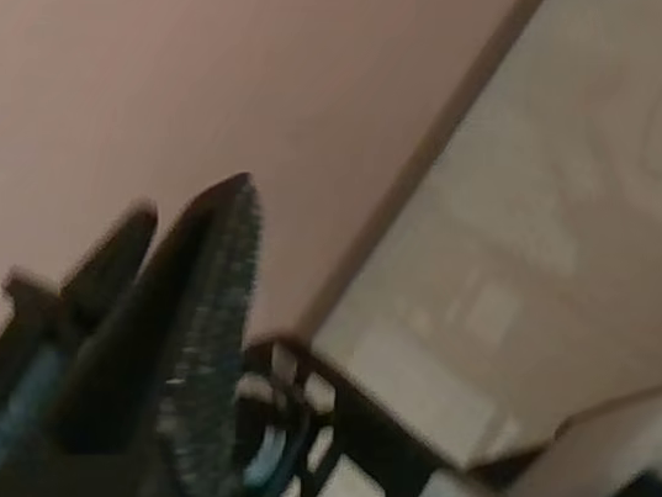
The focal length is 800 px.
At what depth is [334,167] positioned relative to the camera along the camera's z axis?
43.59 inches

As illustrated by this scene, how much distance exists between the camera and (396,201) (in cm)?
121.2

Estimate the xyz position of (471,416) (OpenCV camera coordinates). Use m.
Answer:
(0.200, 0.237, 1.111)

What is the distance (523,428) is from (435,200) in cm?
38.0

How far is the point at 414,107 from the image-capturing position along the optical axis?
1.134 metres

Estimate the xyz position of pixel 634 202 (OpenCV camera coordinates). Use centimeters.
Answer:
(40.6, -6.0, 102.6)

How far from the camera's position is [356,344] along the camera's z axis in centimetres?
127.3

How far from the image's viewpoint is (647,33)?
107.7 cm

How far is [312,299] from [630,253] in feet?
1.543

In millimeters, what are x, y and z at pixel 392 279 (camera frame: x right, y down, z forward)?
(101, 50, 1260)

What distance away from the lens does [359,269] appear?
1.250 m

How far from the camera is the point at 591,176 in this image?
107.7 cm

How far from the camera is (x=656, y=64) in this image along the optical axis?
1056mm

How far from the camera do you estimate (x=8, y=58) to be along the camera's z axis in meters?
0.809

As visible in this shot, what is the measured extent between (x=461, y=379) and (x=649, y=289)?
11.76 inches

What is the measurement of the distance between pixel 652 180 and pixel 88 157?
696 millimetres
